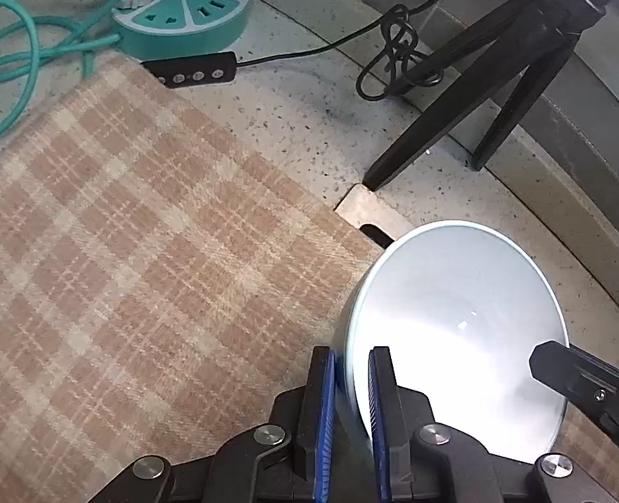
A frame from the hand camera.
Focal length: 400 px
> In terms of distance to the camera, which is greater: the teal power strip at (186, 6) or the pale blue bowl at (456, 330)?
teal power strip
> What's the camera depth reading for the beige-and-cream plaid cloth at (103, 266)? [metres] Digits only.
0.177
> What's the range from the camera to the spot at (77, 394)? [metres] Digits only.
0.156
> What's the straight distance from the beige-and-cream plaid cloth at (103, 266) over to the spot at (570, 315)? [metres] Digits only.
0.348
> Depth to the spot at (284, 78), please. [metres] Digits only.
0.279
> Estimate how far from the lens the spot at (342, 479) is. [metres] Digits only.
0.174
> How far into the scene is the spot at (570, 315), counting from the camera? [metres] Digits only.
0.285
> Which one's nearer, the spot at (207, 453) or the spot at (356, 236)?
spot at (207, 453)
